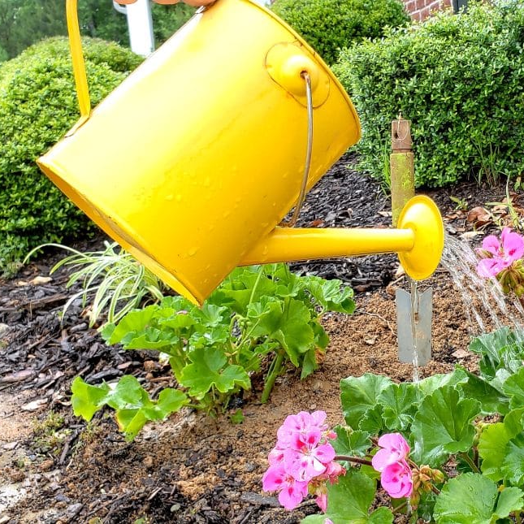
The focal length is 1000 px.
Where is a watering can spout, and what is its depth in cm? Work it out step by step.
Pixel: (360, 242)
Endpoints: (243, 255), (443, 236)
Size in pixels = sqrt((443 - 243)^2 + (255 - 236)^2) = 201 px
Physical size ≈ 15.7 cm
Depth = focal length * physical size / size in pixels = 1000 * 15.7 / 201 = 78.1 cm
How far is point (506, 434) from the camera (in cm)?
69.6
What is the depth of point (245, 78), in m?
0.65
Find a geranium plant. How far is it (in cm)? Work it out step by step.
Pixel: (219, 344)
Endpoints: (74, 406), (348, 288)
Size in pixels = sqrt((348 - 74)^2 + (406 - 288)^2) = 298 px
Physical size ≈ 29.2 cm
Depth = focal length * physical size / size in pixels = 1000 * 29.2 / 298 = 98.0 cm
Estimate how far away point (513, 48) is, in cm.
142.9
